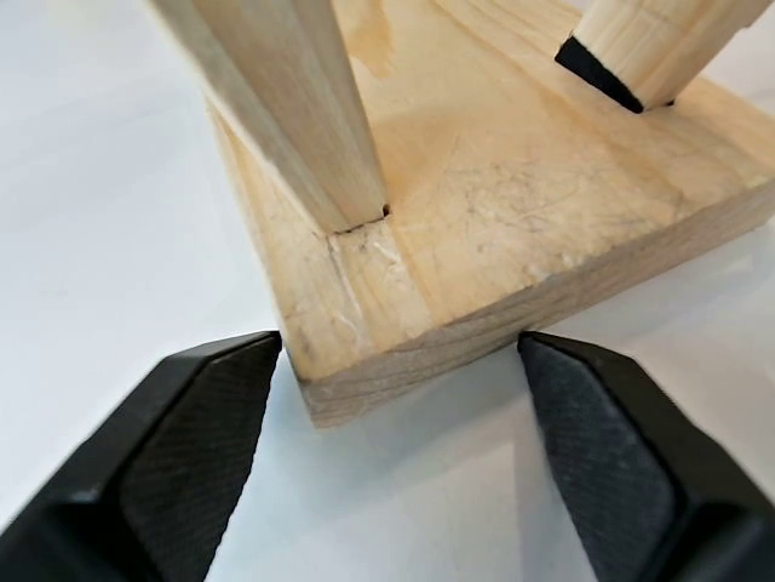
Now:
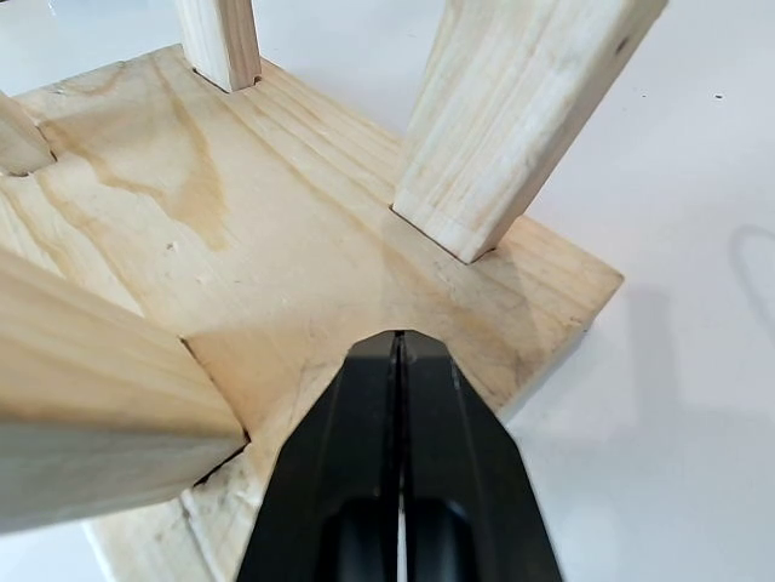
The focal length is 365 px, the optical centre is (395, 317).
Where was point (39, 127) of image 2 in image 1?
out of view
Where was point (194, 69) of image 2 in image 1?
out of view
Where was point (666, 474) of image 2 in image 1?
out of view
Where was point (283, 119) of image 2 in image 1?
out of view
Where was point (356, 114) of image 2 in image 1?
out of view
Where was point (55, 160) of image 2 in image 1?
out of view
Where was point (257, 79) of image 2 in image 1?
out of view
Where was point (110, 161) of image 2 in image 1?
out of view
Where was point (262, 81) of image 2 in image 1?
out of view
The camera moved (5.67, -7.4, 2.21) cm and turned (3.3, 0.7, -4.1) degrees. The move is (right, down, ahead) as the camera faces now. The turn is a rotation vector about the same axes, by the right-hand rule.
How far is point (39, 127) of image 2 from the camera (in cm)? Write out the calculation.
Match in image 1: out of view, so can't triangulate
Depth by eye ≈ 15.4 cm
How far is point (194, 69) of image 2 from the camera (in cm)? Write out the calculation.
Match in image 1: out of view, so can't triangulate
Depth by eye ≈ 18.3 cm
